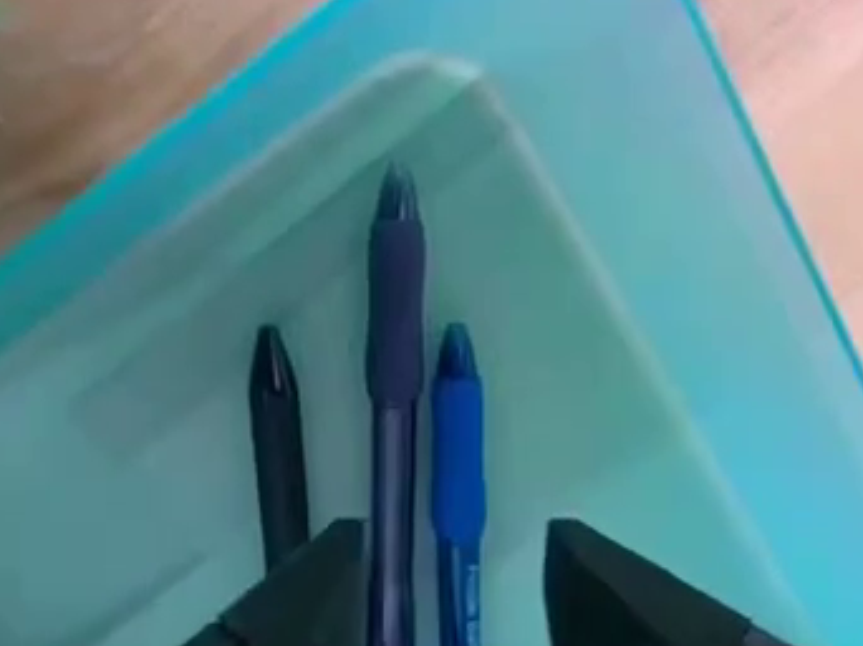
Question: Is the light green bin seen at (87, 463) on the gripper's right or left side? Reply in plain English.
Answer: The answer is left.

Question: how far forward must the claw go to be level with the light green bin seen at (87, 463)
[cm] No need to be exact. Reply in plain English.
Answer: Around 6 cm forward.

